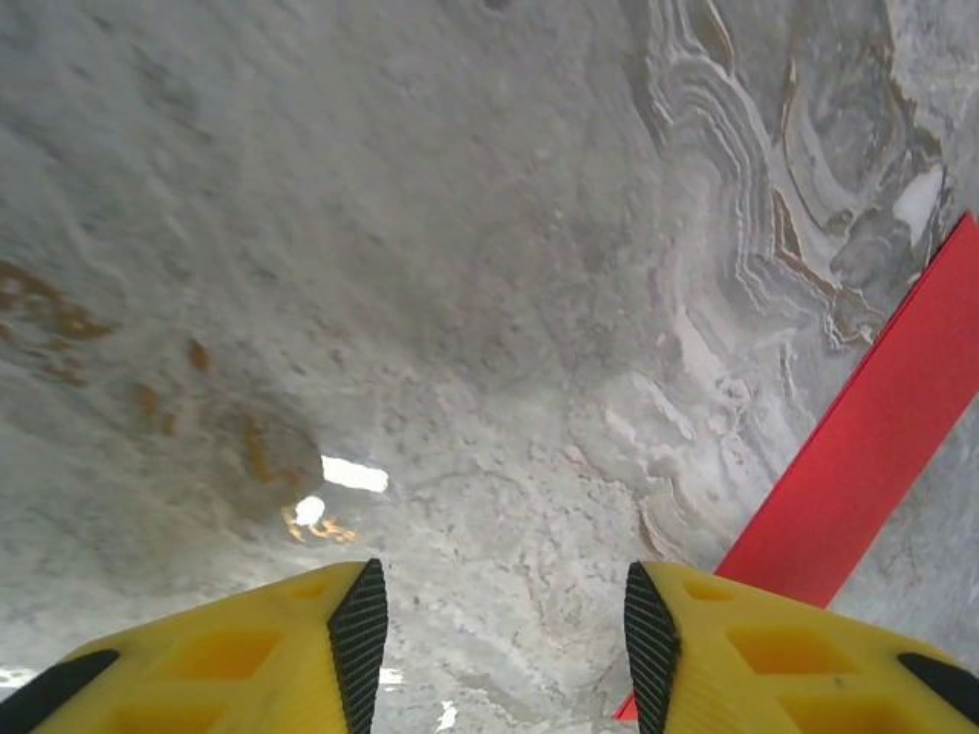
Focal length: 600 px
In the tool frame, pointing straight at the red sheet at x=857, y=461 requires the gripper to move down.
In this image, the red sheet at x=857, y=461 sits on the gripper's right.
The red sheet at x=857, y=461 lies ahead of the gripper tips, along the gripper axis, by 4.1 inches.
